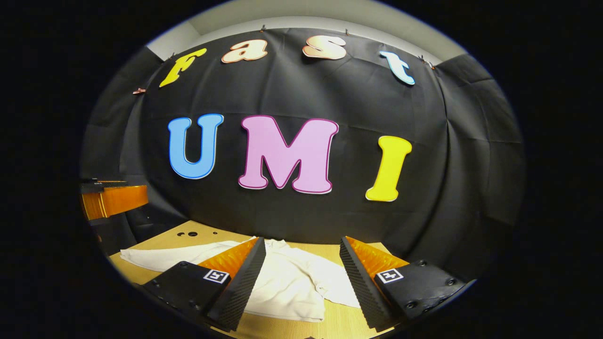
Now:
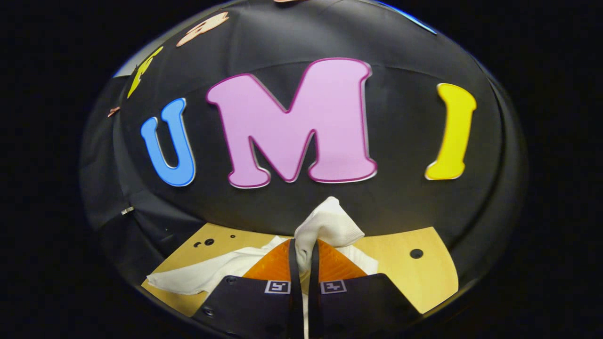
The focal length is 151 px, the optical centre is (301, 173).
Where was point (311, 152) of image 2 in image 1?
[296, 172]
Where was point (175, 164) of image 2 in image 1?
[195, 160]
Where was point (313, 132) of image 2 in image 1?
[299, 160]
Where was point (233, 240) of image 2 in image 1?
[215, 235]
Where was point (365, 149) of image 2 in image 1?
[326, 174]
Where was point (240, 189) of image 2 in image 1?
[243, 189]
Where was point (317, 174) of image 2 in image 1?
[296, 185]
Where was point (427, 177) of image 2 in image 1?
[367, 197]
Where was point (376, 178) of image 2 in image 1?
[331, 193]
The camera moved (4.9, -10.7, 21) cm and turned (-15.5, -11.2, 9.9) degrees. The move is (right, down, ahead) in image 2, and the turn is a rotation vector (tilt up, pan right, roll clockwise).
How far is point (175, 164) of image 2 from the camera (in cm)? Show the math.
In image 1: (195, 160)
Lens distortion: too large to triangulate
Depth by eye ~ 36.8 cm
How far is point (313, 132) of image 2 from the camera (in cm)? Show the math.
In image 1: (299, 160)
Lens distortion: too large to triangulate
Depth by eye ~ 29.0 cm
